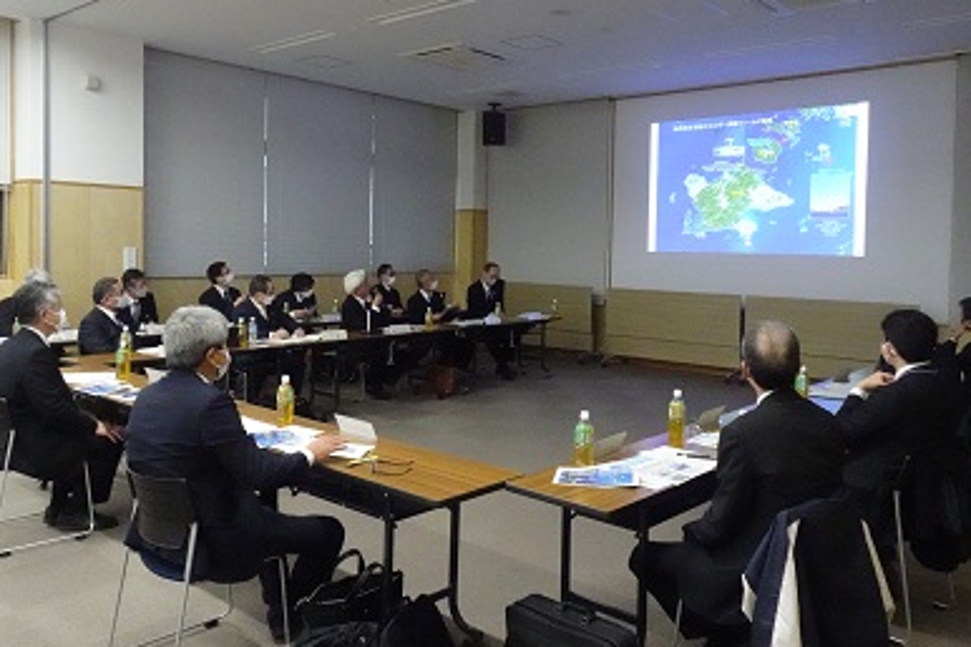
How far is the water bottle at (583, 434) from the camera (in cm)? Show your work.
Endpoints: (584, 409), (583, 465)
Actual size ≈ 21.7 cm
Apparent size = √((584 − 583)² + (465 − 409)²) = 56 px
Focal length ≈ 780 px
Distance = focal length × actual size / apparent size = 780 × 21.7 / 56 = 302.2 cm
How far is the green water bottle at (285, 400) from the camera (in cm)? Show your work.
Endpoints: (285, 374), (285, 425)
Actual size ≈ 24.0 cm
Apparent size = 425 − 374 = 51 px
Distance = focal length × actual size / apparent size = 780 × 24.0 / 51 = 367.1 cm
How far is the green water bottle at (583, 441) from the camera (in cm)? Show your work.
Endpoints: (584, 409), (583, 465)
Actual size ≈ 21.7 cm
Apparent size = √((584 − 583)² + (465 − 409)²) = 56 px
Distance = focal length × actual size / apparent size = 780 × 21.7 / 56 = 302.2 cm
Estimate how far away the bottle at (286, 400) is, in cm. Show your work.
Endpoints: (285, 374), (285, 425)
Actual size ≈ 24.0 cm
Apparent size = 425 − 374 = 51 px
Distance = focal length × actual size / apparent size = 780 × 24.0 / 51 = 367.1 cm
